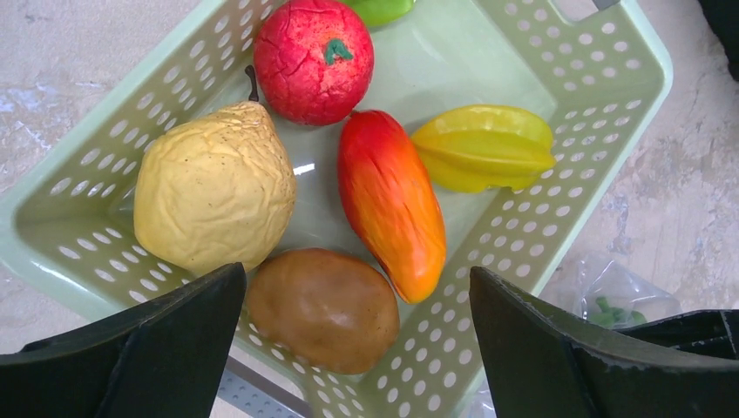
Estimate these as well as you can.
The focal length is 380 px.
Q: Which way, right or left, must a person slide the basket at pixel (583, 71) in this image to put it in line with the gripper?
A: left
Q: To get to the red fruit at pixel (314, 51) in this view, which way must the basket at pixel (583, 71) slide, left or right?
A: left
Q: Depth relative to the camera, the red fruit at pixel (314, 51) vs the basket at pixel (583, 71): closer or farther?
A: closer
